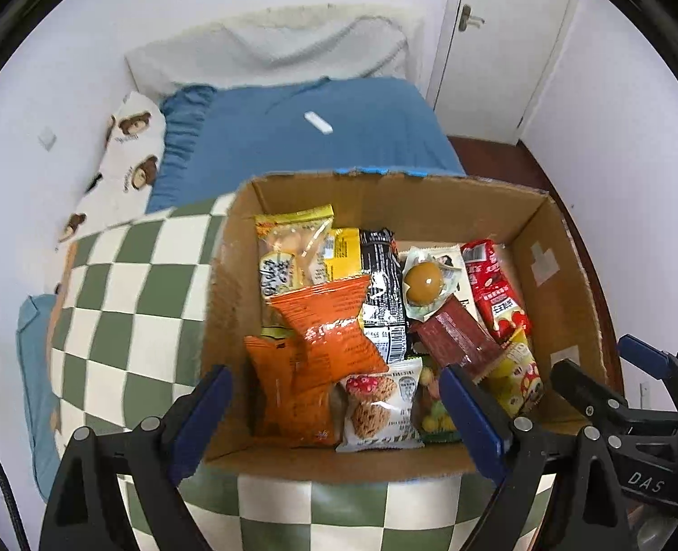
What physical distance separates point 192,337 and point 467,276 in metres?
0.309

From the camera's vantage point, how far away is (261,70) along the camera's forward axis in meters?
1.089

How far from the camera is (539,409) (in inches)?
8.97

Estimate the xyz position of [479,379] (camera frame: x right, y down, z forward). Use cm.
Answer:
(12.4, 8.9, 20.7)

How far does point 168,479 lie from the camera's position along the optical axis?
0.151 feet

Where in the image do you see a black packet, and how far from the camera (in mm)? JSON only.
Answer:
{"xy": [383, 289], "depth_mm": 265}

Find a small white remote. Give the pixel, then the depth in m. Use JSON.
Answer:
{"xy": [318, 123], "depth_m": 0.997}

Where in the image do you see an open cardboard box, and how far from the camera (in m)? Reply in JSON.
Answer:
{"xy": [396, 194], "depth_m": 0.261}

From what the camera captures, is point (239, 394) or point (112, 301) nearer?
point (239, 394)

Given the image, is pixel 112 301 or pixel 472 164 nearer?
pixel 112 301

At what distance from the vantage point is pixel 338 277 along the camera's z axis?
26.3 cm

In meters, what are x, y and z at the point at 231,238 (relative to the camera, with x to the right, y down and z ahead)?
(-0.095, -0.034, 0.229)

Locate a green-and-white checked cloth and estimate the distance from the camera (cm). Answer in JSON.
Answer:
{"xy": [121, 289], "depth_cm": 29.5}

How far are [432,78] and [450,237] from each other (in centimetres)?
160.6

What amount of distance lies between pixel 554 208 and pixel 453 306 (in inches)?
6.56

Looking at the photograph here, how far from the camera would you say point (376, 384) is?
22.5 centimetres

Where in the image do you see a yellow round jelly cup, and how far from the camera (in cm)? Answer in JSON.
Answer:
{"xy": [423, 286], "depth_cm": 25.3}

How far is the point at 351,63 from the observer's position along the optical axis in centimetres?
112.8

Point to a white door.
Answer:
(504, 50)

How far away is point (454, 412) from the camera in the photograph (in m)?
0.092

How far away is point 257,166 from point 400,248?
2.484 feet

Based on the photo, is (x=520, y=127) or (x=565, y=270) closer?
(x=565, y=270)

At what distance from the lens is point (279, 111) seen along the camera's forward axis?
1.033m
